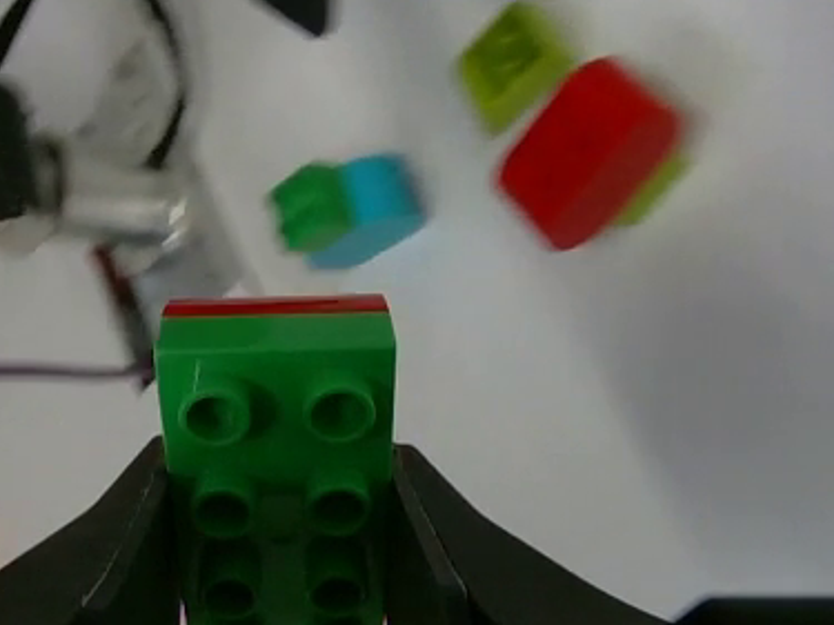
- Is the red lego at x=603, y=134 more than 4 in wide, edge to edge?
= no
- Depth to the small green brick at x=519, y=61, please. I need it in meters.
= 0.352
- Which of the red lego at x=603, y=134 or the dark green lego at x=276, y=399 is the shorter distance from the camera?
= dark green lego
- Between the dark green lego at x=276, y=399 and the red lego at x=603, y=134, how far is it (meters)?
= 0.213
